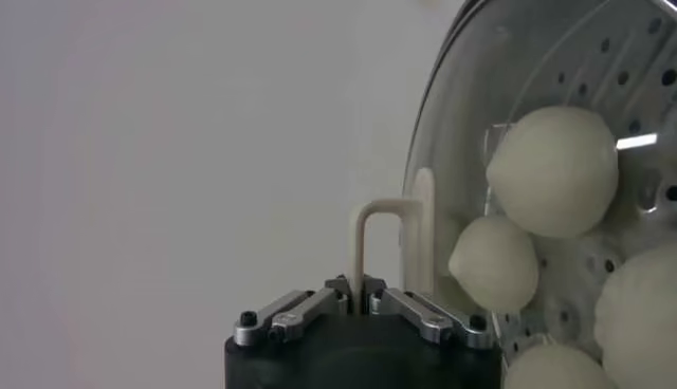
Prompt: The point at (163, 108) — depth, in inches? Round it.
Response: Its depth is about 20 in.

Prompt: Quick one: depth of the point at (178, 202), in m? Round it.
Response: That's 0.51 m.

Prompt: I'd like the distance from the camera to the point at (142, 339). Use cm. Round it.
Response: About 50 cm from the camera.

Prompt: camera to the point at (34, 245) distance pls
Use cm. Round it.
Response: 49 cm from the camera.

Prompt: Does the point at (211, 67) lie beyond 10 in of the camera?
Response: yes

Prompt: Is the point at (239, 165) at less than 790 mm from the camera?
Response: yes

